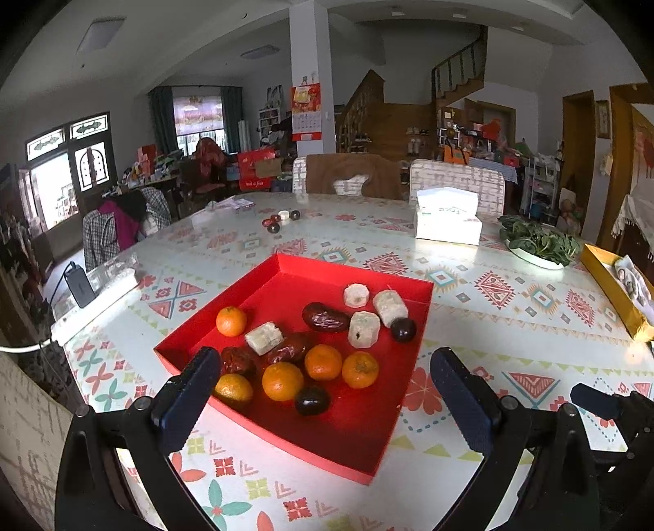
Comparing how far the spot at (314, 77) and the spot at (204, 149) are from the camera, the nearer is the spot at (314, 77).
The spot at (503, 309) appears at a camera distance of 11.1 in.
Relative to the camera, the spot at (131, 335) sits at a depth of 10.6 in.
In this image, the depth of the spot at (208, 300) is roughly 13.3 in.
